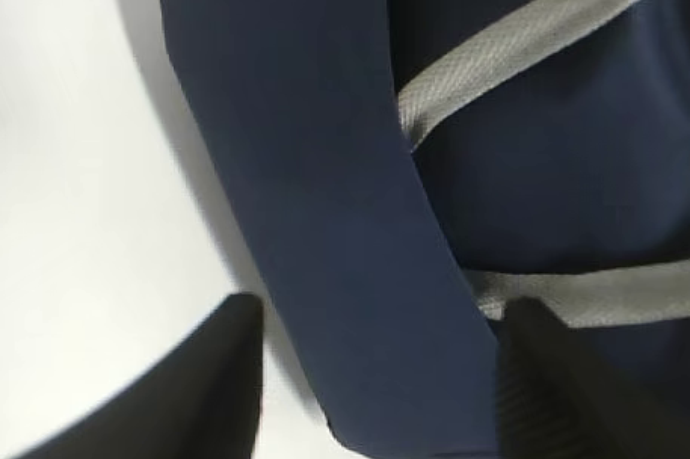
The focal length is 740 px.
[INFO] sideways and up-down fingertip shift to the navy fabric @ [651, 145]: right: 6.6 centimeters and up: 1.3 centimeters
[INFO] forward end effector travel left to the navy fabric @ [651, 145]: 7.5 centimeters
